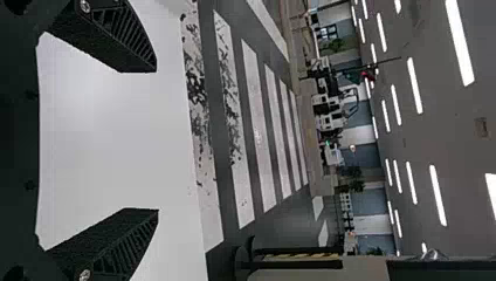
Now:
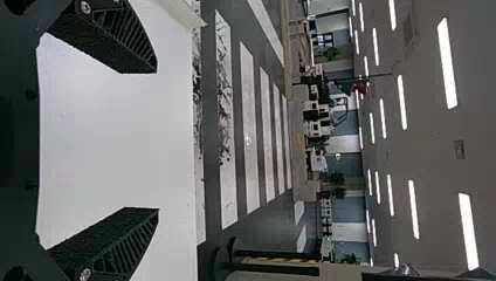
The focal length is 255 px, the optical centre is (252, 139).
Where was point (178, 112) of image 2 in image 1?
[171, 98]
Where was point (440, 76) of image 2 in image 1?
[453, 53]
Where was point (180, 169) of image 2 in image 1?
[178, 156]
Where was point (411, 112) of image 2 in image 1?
[424, 95]
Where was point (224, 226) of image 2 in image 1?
[241, 225]
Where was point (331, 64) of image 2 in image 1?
[337, 56]
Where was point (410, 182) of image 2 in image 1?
[430, 167]
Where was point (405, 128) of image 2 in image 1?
[420, 112]
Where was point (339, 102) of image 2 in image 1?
[349, 93]
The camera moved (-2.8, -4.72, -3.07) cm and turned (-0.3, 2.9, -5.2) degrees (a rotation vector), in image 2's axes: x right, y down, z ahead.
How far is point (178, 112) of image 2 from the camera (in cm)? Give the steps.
Match in image 1: (171, 98)
Lens distortion: small
Without the rotation = (171, 98) rotated by (0.3, -2.9, 5.2) degrees = (161, 88)
Disparity in y = 88 − 112 = -24 px
Pixels from centre = 88 − 139 = -51 px
Depth = (focal length × move down − pixels from centre × move ahead) / disparity = (255 × (-4.72) − (-51) × (-3.07)) / (-24) = (-1203.6 − 156.57) / (-24) = -1360.17 / (-24) = 56.7 cm
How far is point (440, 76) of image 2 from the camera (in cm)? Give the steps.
Match in image 1: (453, 53)
Lens distortion: small
Without the rotation = (453, 53) rotated by (0.3, -2.9, 5.2) degrees = (440, 72)
Disparity in y = 72 − 76 = -4 px, too small to triangulate
Depth ≈ 383.7 cm
